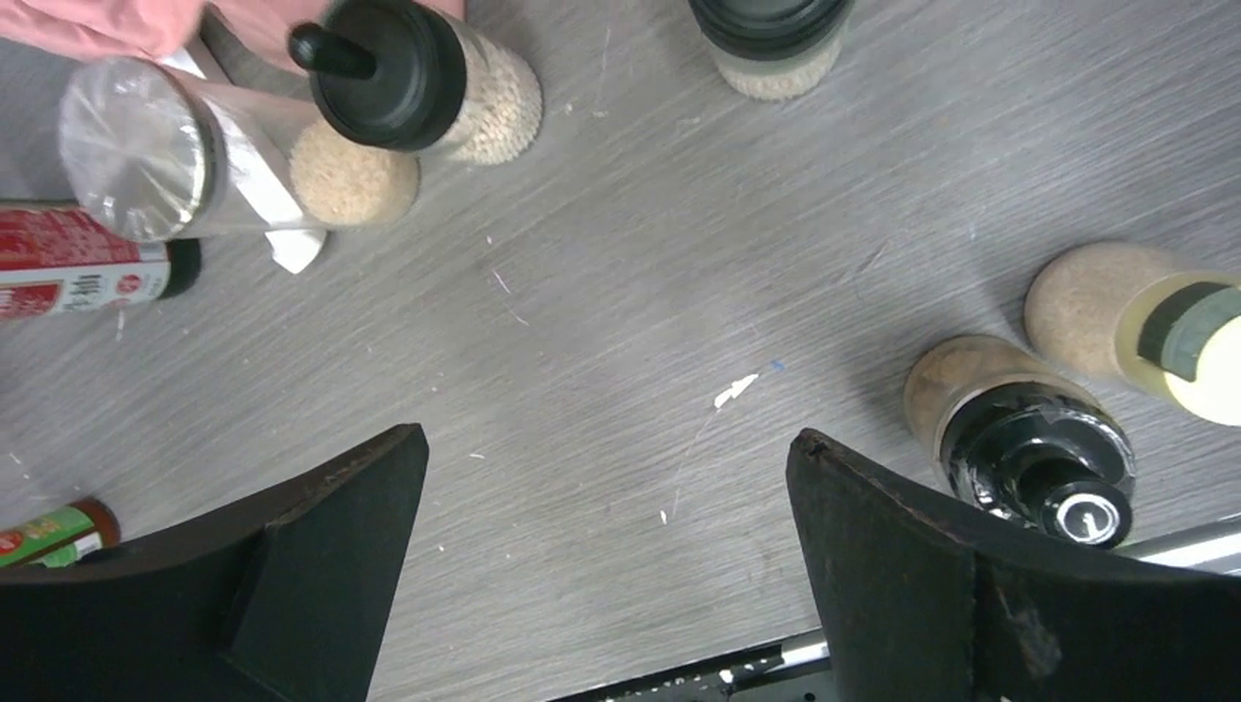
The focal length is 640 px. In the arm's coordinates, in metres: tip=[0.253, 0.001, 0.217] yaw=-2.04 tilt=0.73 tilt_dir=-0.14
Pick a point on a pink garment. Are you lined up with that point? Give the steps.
Pink garment: at (84, 29)
Going straight down, the gripper lands at: (713, 320)
Offset right in the image ≈ -0.303 m
Offset up in the image ≈ 0.149 m
Image right, in the arm's axes = (cos(yaw), sin(yaw)) = (cos(-2.04), sin(-2.04)) = (-0.452, -0.892)
Image up, in the arm's axes = (-sin(yaw), cos(yaw)) = (0.892, -0.452)
Move = offset right · image right + offset up · image up = -0.303 · (-0.452, -0.892) + 0.149 · (0.892, -0.452) = (0.270, 0.203) m
Goal = tip + move = (0.253, 0.001) + (0.270, 0.203) = (0.523, 0.204) m
Distance to move = √(0.270² + 0.203²) = 0.338 m
Lined up (within 0.02 m)? 0.338 ≥ 0.02, so no
